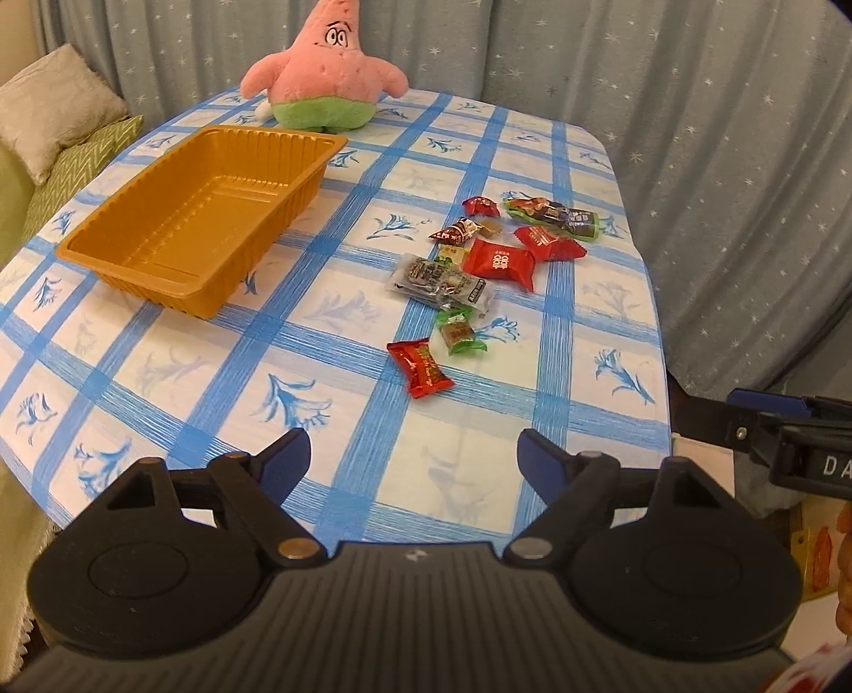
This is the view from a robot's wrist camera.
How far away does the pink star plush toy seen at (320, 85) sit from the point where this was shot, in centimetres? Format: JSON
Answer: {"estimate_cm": 44.0}
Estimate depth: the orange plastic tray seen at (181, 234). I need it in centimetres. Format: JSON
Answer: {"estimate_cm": 36.8}
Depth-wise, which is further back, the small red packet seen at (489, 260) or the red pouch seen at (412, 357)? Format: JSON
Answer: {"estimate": "small red packet"}
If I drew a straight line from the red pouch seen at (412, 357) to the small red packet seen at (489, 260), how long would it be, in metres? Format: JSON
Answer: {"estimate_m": 0.130}
